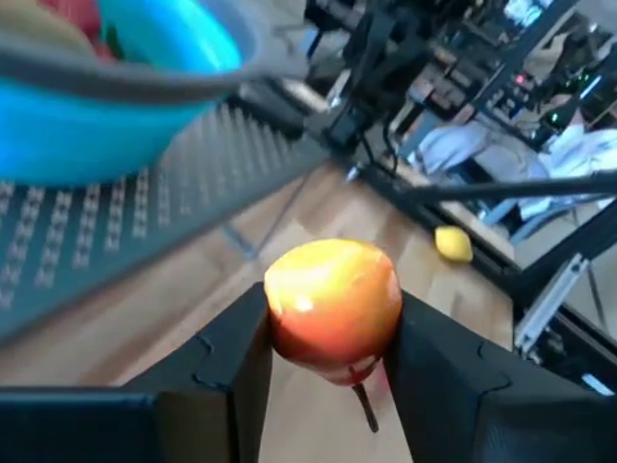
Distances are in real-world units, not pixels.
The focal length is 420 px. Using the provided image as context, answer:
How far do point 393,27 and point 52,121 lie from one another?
1.149ft

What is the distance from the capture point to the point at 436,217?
690 millimetres

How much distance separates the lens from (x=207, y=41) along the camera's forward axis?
0.781 feet

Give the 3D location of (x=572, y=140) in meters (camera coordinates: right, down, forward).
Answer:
(1.169, -0.402, 1.903)

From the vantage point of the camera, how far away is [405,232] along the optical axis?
0.641 meters

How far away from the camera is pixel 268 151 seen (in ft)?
1.006

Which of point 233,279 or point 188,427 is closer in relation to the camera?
point 188,427

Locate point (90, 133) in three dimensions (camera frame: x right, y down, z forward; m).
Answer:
(-0.081, -0.037, 0.150)

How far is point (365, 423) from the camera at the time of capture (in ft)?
1.172

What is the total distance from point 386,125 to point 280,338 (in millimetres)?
614

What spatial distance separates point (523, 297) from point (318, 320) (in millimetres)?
665

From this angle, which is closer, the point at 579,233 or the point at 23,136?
the point at 23,136

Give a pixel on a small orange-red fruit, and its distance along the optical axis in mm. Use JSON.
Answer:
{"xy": [333, 308], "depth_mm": 83}

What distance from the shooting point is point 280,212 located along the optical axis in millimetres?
507

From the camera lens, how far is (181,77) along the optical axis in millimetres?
141

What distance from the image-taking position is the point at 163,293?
0.340 m

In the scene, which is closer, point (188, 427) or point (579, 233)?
point (188, 427)

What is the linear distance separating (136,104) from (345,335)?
0.109 metres
